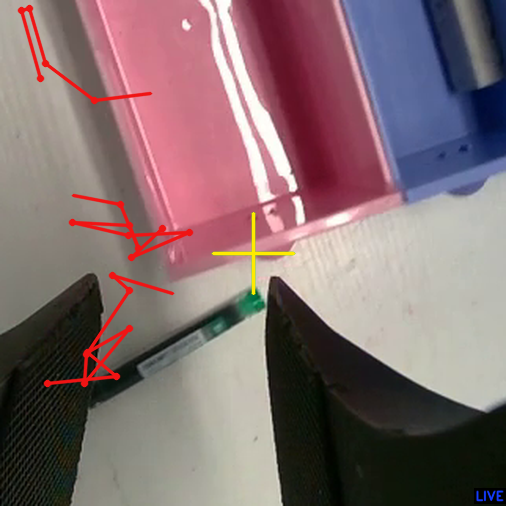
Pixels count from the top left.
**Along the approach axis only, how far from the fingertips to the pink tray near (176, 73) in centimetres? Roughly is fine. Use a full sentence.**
To be level with the pink tray near (176, 73), the gripper must still advance 12 centimeters.

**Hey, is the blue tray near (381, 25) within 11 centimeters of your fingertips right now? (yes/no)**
No

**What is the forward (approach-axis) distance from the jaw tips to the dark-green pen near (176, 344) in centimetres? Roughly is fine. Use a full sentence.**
Moving straight along its axis, the tool tip reaches the level of the dark-green pen near (176, 344) after 4 centimeters.

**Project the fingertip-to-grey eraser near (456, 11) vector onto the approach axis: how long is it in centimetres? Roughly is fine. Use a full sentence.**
The approach depth from the fingertips to the grey eraser near (456, 11) is about 13 centimeters.

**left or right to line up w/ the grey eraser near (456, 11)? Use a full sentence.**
The grey eraser near (456, 11) lies to the gripper's right.

